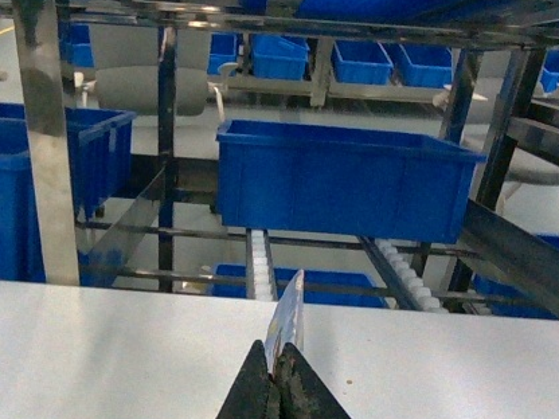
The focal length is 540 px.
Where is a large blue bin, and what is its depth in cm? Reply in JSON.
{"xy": [289, 175], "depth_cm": 95.7}
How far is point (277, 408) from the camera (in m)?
0.08
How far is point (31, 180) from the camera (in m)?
0.63
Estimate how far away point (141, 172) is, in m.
1.24
